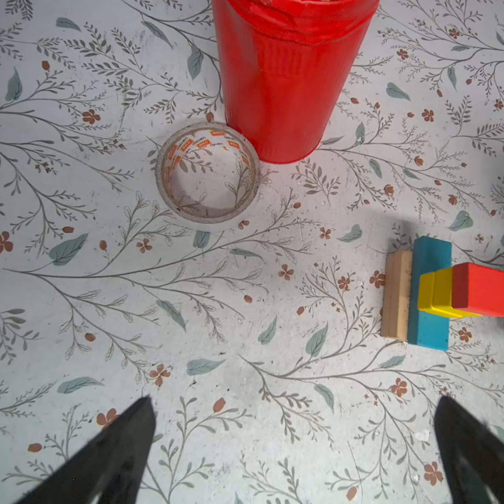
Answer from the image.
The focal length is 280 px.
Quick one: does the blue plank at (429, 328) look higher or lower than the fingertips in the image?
The blue plank at (429, 328) is higher in the image.
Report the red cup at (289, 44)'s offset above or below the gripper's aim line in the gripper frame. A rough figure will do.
The up/down offset of the red cup at (289, 44) from the tool axis, in the gripper's frame, is 11 cm up.
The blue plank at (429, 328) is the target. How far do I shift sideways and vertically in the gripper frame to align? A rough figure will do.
It's 12 cm right and 7 cm down in the gripper's frame.
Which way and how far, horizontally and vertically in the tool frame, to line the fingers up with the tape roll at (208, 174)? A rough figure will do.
The sideways and vertical offset from the gripper's axis to the tape roll at (208, 174) is 8 cm left and 3 cm up.
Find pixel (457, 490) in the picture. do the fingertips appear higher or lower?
The fingertips are higher in the picture.
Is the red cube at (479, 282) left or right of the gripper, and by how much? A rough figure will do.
13 cm right, roughly.
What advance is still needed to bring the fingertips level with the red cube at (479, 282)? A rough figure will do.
About 10 cm.
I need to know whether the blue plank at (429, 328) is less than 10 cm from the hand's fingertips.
Nope
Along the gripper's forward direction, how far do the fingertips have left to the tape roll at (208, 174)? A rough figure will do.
Approx. 22 cm.
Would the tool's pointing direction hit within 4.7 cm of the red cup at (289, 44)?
Nope
